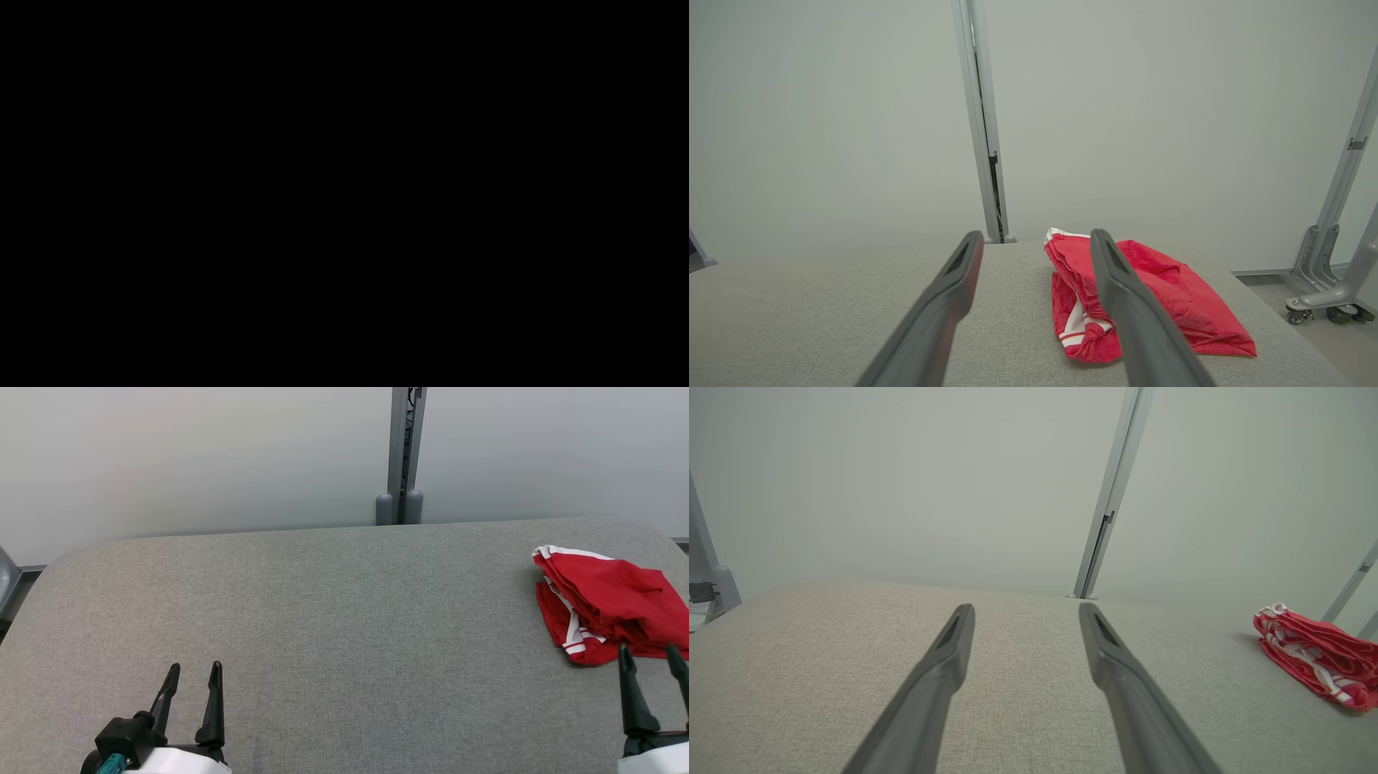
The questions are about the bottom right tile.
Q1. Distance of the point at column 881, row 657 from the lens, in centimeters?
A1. 28.3

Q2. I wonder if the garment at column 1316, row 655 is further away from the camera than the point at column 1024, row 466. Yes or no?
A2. No

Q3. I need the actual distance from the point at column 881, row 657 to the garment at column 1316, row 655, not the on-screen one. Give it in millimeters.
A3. 585

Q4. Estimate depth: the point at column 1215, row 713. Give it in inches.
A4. 11.2

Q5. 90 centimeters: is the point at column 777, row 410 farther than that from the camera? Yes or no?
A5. No

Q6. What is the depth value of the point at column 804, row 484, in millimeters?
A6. 585

